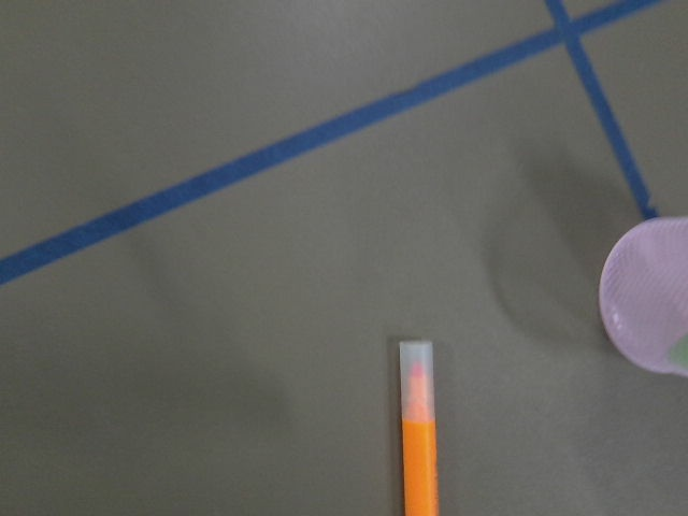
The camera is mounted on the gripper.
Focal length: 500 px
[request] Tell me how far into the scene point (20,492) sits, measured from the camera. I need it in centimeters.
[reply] 21.2 cm.
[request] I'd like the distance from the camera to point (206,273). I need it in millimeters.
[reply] 227 mm.
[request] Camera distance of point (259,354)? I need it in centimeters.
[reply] 23.0 cm.
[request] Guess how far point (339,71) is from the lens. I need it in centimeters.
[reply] 24.0 cm.
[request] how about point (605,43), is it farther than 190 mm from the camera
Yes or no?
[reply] Yes.
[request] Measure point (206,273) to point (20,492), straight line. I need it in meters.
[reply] 0.121 m.
